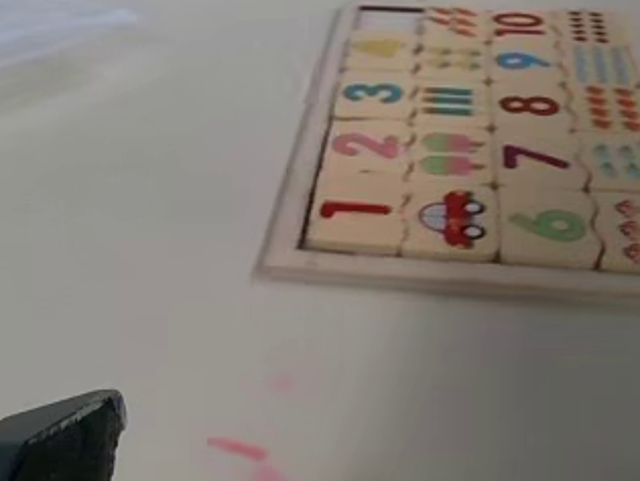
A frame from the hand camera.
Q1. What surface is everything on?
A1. A white, flat surface with pink marks

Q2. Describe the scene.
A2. A wooden number puzzle in a pale frame lies on a white surface, with colourful numerals beside tiles showing pictures such as a red car. Pink marks stain the surface near the bottom, and a dark gripper tip shows at the lower left. The picture is somewhat blurry, and the puzzle runs off the right edge.

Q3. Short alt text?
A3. Wooden number-and-picture puzzle on a white surface

Q4. Along the viewing direction, how far away is the board at x=492, y=149, in mm? No need to be exact. Leave out the unit.
A4. 272

